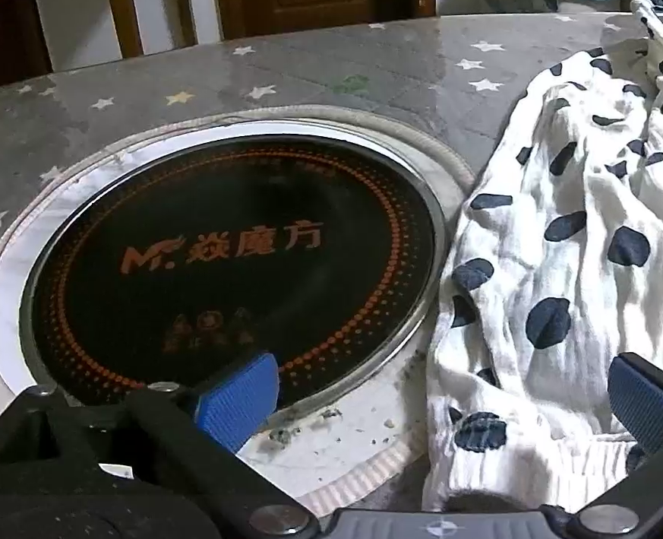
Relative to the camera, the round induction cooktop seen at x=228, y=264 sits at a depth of 28.9 cm.
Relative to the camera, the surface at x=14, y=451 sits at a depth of 8.2 cm.
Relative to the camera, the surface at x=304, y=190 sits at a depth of 33.1 cm.
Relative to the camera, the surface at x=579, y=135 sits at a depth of 28.4 cm.
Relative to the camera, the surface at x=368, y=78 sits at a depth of 43.9 cm.
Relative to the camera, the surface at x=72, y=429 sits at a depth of 8.5 cm.
